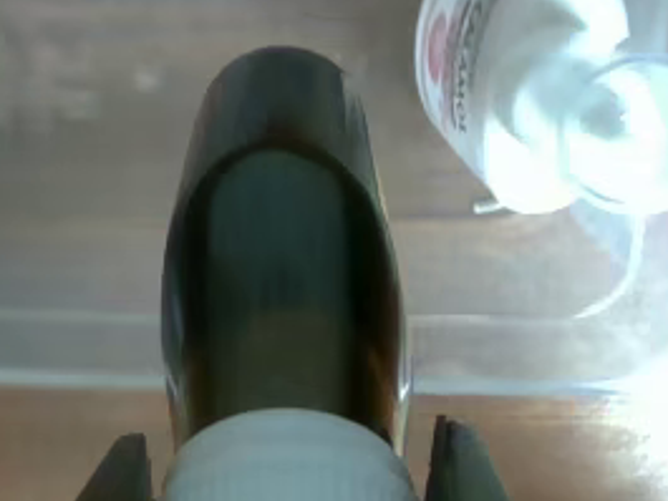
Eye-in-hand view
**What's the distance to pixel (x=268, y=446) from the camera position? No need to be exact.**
8 centimetres.

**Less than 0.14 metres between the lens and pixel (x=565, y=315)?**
No.

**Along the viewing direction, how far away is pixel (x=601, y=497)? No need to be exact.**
36 centimetres.

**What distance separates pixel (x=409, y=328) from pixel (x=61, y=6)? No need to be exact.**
18 centimetres.

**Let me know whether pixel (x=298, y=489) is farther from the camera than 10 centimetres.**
No.

